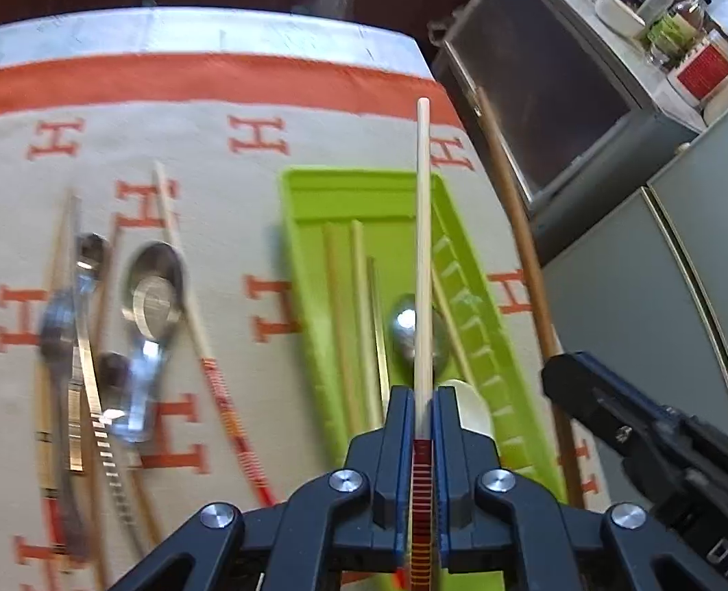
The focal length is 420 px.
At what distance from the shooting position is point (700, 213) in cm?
45.1

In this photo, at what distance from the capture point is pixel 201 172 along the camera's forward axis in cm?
28.6

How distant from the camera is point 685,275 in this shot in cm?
47.8

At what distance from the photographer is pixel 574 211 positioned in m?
0.705

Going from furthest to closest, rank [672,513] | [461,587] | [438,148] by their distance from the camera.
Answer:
[438,148]
[461,587]
[672,513]

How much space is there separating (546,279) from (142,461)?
0.746m

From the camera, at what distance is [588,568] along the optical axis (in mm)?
58

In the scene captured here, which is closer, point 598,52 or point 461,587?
point 461,587

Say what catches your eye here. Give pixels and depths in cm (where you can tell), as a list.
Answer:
- serrated knife (99, 400): 19.4 cm
- green tray (311, 237): 28.8 cm
- white cloth (24, 140)
- pale chopstick (423, 237)

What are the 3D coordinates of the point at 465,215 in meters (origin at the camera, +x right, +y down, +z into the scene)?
(0.085, -0.069, 0.349)

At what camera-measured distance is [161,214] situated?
0.262 metres

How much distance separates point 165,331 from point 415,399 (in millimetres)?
176

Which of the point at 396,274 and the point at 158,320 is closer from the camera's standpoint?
the point at 158,320

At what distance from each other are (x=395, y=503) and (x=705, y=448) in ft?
0.455

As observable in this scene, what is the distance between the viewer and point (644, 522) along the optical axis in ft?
0.183

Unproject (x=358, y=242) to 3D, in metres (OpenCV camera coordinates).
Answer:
(-0.004, -0.037, 0.296)

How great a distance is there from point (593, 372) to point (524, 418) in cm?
10.3

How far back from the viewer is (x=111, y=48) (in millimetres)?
315
